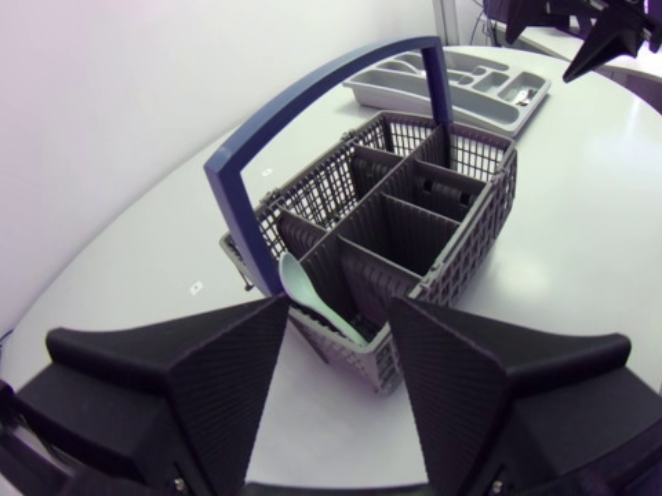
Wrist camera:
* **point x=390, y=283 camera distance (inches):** 8
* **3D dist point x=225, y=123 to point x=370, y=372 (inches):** 28
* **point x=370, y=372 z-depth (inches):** 7
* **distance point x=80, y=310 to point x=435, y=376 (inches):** 23
